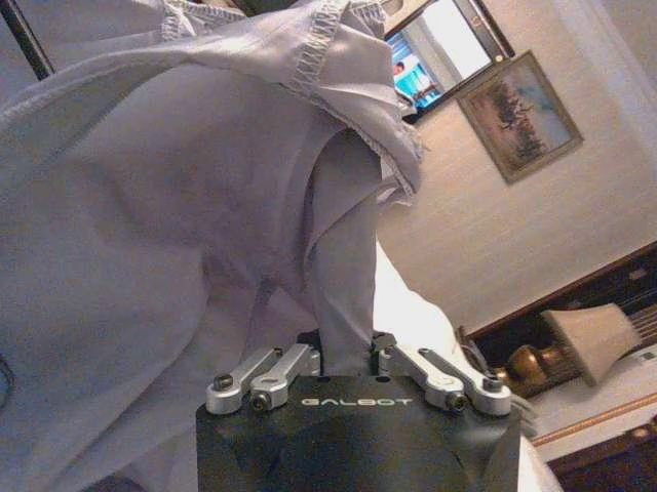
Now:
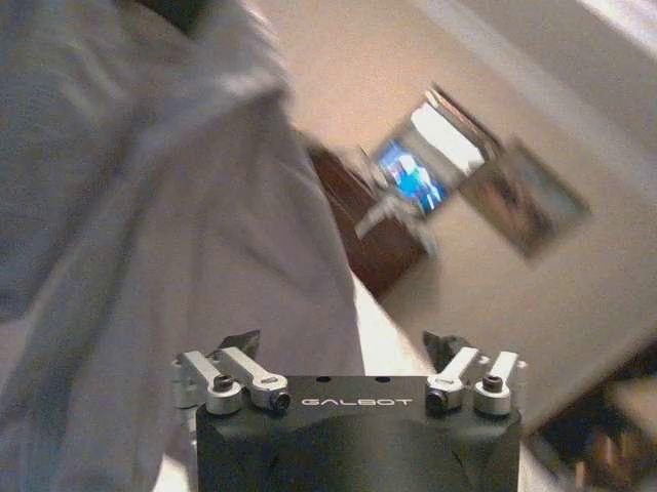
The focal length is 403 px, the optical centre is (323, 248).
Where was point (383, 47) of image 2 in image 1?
out of view
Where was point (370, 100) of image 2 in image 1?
out of view
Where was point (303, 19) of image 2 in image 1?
out of view
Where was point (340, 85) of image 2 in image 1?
out of view
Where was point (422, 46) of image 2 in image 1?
out of view
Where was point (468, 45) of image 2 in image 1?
out of view
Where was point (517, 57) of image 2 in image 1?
out of view
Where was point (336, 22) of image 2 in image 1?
out of view
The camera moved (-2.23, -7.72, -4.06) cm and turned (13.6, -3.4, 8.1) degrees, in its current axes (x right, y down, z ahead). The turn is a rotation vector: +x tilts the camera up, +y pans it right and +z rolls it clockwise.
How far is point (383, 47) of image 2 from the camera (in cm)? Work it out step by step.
In image 1: out of view, so can't triangulate
Depth ≈ 296.7 cm
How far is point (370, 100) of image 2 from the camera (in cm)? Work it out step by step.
In image 1: out of view, so can't triangulate
Depth ≈ 303.2 cm
